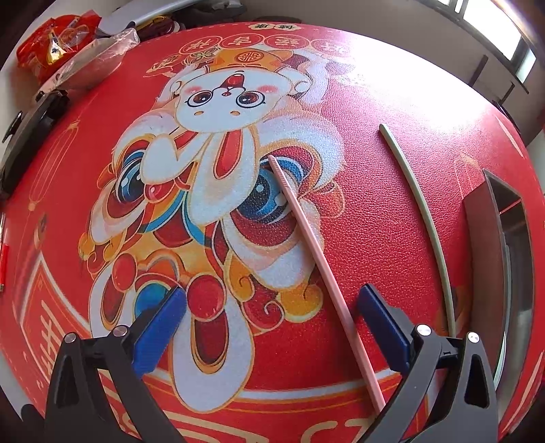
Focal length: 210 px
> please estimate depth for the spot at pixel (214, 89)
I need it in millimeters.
The depth is 178 mm.
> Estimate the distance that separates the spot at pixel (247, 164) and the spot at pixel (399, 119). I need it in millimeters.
Roughly 161 mm.
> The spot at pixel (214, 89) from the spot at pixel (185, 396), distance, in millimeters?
It comes to 263 mm.
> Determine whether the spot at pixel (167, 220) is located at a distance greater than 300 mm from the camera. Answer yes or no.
no
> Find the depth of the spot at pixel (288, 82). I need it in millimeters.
It's about 178 mm away.
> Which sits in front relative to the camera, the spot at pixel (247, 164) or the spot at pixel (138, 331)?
Closer: the spot at pixel (138, 331)
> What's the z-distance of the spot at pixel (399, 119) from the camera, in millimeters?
It's roughly 163 mm from the lens.
